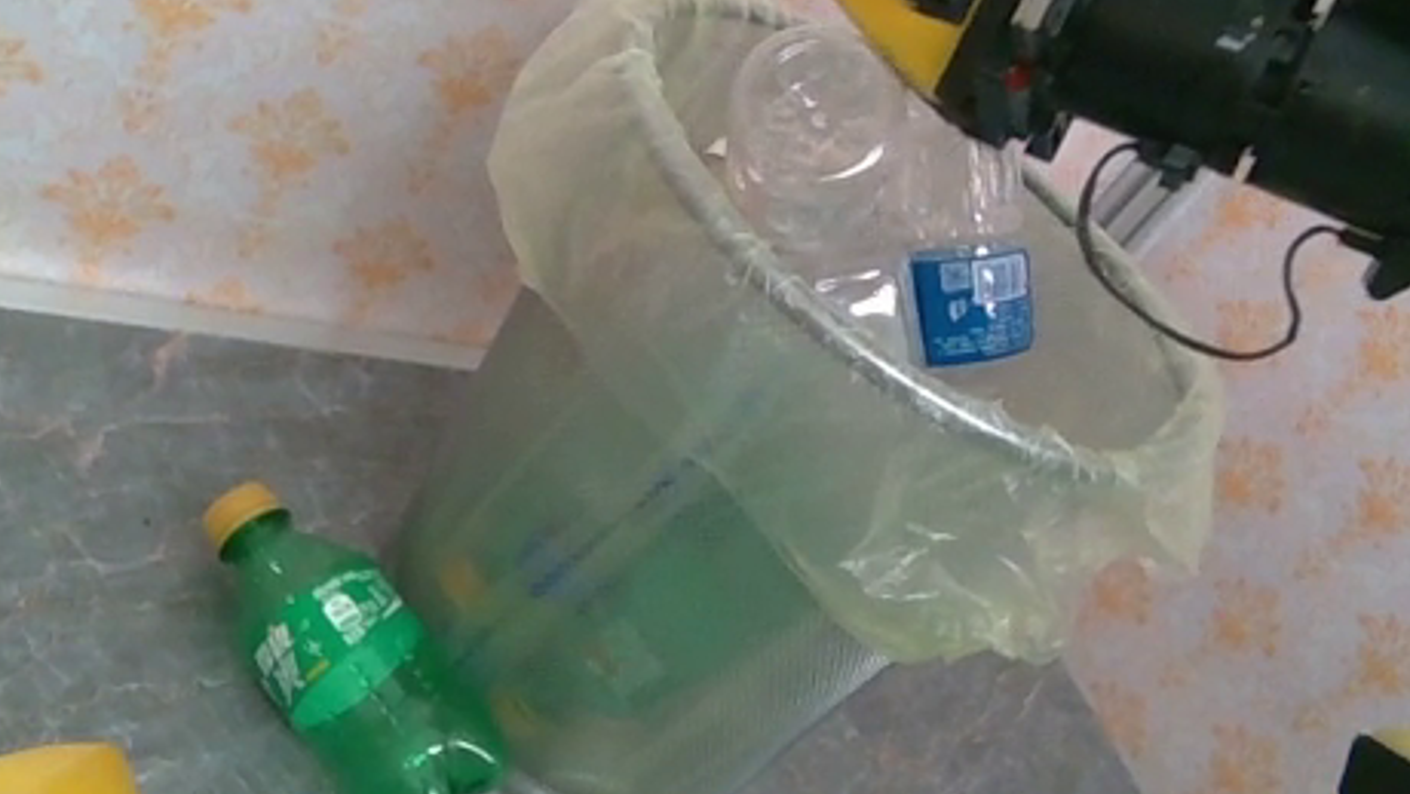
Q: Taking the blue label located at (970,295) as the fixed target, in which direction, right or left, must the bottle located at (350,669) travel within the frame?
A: right
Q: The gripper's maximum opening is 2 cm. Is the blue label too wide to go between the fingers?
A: yes
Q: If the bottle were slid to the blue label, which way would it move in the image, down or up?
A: up
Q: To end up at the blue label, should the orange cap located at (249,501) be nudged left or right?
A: right
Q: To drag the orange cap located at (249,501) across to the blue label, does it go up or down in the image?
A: up
